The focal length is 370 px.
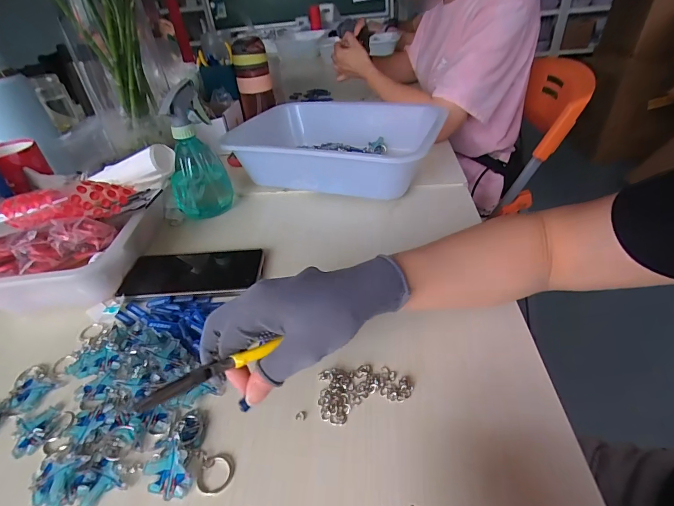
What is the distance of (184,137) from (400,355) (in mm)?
409

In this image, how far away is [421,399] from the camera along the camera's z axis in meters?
0.296

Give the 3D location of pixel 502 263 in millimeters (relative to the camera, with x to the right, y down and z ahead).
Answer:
(144, 9, 320)

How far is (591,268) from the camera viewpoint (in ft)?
1.006

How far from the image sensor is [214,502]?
0.823 feet

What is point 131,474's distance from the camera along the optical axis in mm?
267

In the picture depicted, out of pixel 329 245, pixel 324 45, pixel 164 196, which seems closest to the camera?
pixel 329 245

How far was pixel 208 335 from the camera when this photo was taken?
26.5 centimetres

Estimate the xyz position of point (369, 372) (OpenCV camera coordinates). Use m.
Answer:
(0.028, 0.104, 0.318)

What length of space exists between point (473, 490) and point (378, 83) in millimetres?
773

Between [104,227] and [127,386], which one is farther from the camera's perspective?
[104,227]

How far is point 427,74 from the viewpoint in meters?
0.912

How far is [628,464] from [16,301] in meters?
0.691

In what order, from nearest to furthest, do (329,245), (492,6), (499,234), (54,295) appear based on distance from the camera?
(499,234) → (54,295) → (329,245) → (492,6)

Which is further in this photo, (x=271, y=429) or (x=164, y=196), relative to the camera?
(x=164, y=196)

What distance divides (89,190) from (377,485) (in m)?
0.407

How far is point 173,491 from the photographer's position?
25.4cm

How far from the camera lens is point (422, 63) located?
950 mm

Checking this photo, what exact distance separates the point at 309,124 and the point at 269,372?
564 mm

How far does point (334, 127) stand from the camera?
68.6 centimetres

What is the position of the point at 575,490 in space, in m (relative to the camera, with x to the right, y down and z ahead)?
(0.155, 0.154, 0.238)

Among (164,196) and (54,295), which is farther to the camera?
(164,196)

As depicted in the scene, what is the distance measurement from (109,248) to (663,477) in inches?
24.88
